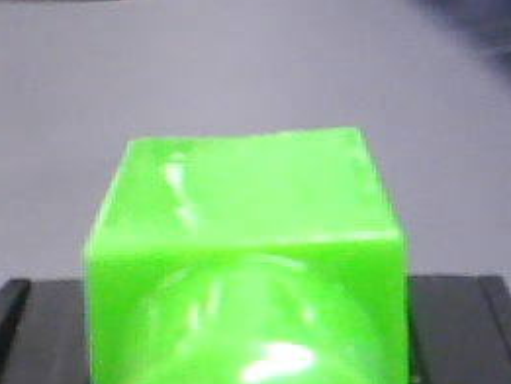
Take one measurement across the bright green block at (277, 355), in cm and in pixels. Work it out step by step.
Actual size ~ 3.1 cm
Opposite edges: (90, 365), (409, 349)
Size in pixels = sqrt((409 - 90)**2 + (365 - 349)**2) = 319 px
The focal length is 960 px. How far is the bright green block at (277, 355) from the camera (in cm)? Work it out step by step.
Depth = focal length * actual size / size in pixels = 960 * 3.1 / 319 = 9.3 cm
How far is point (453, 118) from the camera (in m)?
2.235
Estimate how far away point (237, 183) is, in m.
0.105
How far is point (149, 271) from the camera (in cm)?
9.4
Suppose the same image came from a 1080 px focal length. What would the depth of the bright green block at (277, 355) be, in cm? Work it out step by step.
Depth = focal length * actual size / size in pixels = 1080 * 3.1 / 319 = 10.5 cm
